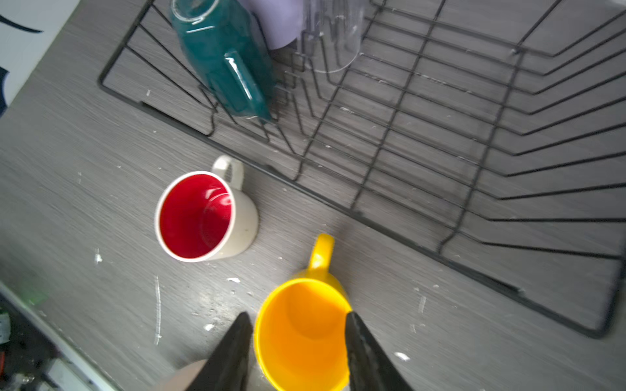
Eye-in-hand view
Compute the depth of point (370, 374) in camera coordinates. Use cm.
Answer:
6.5 cm or so.
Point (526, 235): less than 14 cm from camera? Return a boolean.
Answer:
false
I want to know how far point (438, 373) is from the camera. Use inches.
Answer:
Around 9.2 in.
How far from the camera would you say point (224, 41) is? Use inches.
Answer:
Estimated at 7.8 in.
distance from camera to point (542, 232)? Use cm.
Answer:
Depth: 24.3 cm.
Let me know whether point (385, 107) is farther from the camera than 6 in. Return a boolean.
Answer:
true
